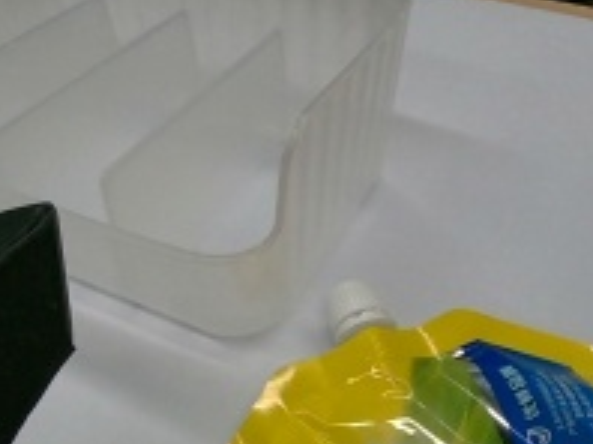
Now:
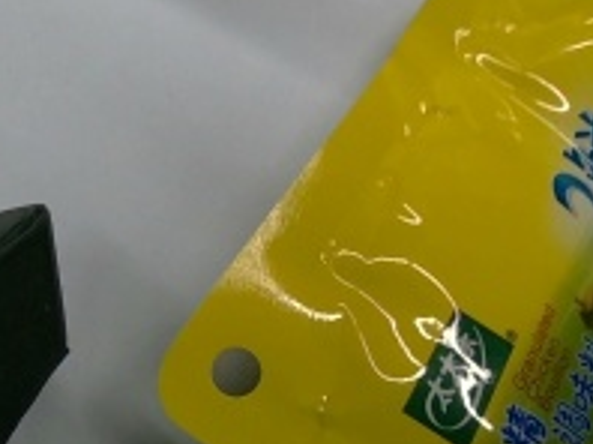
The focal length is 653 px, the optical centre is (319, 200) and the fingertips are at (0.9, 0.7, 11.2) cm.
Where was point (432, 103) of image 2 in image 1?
out of view
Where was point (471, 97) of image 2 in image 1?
out of view
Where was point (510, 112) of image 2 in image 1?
out of view
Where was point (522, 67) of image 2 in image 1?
[328, 423]
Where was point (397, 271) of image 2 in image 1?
out of view
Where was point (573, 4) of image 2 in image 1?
[362, 372]
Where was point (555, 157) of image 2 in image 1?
out of view
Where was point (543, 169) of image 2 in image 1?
out of view
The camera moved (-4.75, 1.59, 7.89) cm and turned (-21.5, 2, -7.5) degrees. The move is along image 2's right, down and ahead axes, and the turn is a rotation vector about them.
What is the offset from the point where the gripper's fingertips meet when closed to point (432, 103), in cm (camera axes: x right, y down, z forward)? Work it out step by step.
Match in image 1: out of view, so can't triangulate
Depth by eye ≈ 12.4 cm
Right of the camera = (x - centre x) · depth / focal length = (432 - 319) · 12.4 / 653 = 2.1 cm
Down from the camera = (y - centre y) · depth / focal length = (103 - 200) · 12.4 / 653 = -1.8 cm
From the fingertips = (right, down, depth) - fingertips = (2.1, -1.8, 12.4) - (0.9, 0.7, 11.2) = (1.2, -2.5, 1.2) cm
Is that point where the fingertips would close? no
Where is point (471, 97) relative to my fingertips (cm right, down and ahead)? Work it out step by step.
Match in image 1: out of view, so can't triangulate
Depth by eye ≈ 12.5 cm
Right of the camera = (x - centre x) · depth / focal length = (471 - 319) · 12.5 / 653 = 2.9 cm
Down from the camera = (y - centre y) · depth / focal length = (97 - 200) · 12.5 / 653 = -2.0 cm
From the fingertips = (right, down, depth) - fingertips = (2.9, -2.0, 12.5) - (0.9, 0.7, 11.2) = (2.0, -2.7, 1.3) cm
Is that point where the fingertips would close? no
